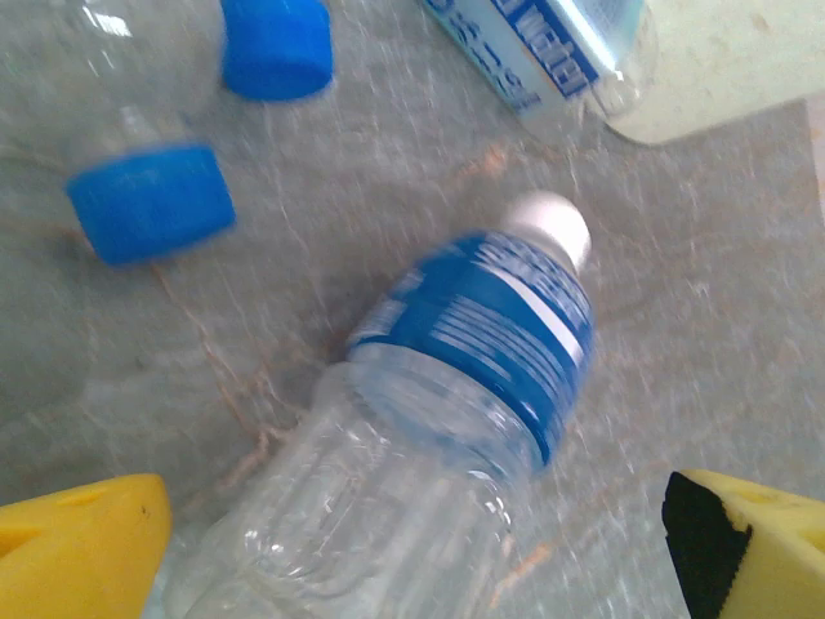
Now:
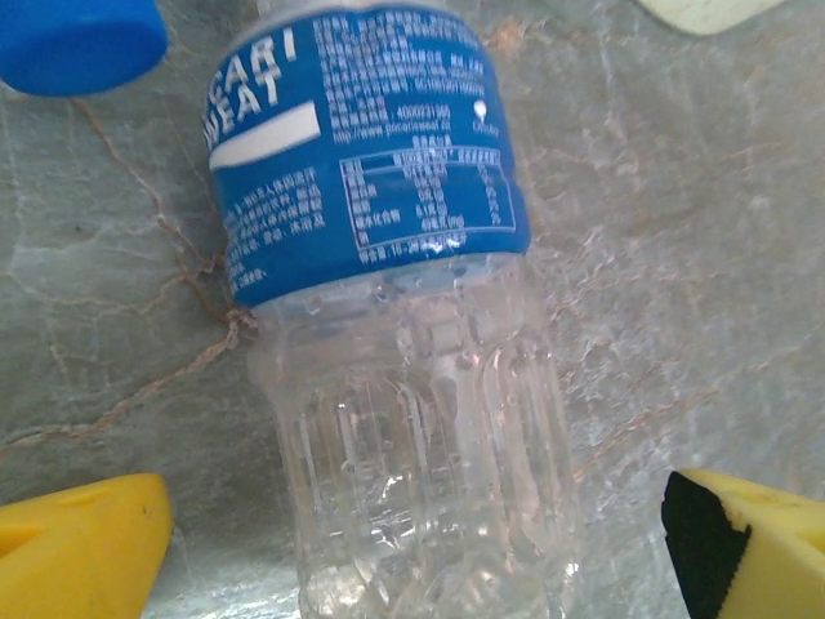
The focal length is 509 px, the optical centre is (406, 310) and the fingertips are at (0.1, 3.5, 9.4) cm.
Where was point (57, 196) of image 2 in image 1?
[122, 335]
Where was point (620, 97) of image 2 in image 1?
[586, 204]
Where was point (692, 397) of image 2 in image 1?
[644, 470]
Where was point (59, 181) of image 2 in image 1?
[125, 321]
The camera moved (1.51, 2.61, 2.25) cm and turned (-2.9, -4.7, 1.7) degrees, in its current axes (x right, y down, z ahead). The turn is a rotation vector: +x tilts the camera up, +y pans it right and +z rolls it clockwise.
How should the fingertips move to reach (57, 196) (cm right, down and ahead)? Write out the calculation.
Match in image 1: (122, 335)
Lens distortion: small
Without the rotation = (122, 335) rotated by (2.9, 4.7, -1.7) degrees = (175, 316)
Disparity in y = 316 - 196 = 120 px
Pixels from centre = 316 - 310 = 6 px
Depth = (focal length · move down - pixels from centre · move ahead) / disparity = (509 · 2.61 - 6 · 2.25) / 120 = (1328.49 - 13.5) / 120 = 1314.99 / 120 = 11.0 cm
Right of the camera = (x - centre x) · depth / focal length = (57 - 406) · 11.0 / 509 = -7.5 cm
Down from the camera = (y - centre y) · depth / focal length = (196 - 310) · 11.0 / 509 = -2.5 cm
Offset = (right, down, depth) - fingertips = (-7.5, -2.5, 11.0) - (0.1, 3.5, 9.4) = (-7.6, -6.0, 1.6) cm
Between the fingers? no
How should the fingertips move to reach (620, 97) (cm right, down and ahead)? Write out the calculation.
Match in image 1: (586, 204)
Lens distortion: small
Without the rotation = (586, 204) rotated by (2.9, 4.7, -1.7) degrees = (633, 167)
Disparity in y = 167 - 97 = 70 px
Pixels from centre = 167 - 310 = -143 px
Depth = (focal length · move down - pixels from centre · move ahead) / disparity = (509 · 2.61 - (-143) · 2.25) / 70 = (1328.49 - (-321.75)) / 70 = 1650.24 / 70 = 23.6 cm
Right of the camera ≈ 10.1 cm
Down from the camera ≈ -10.0 cm
Offset = (right, down, depth) - fingertips = (10.1, -10.0, 23.6) - (0.1, 3.5, 9.4) = (10.0, -13.5, 14.2) cm
Between the fingers? no
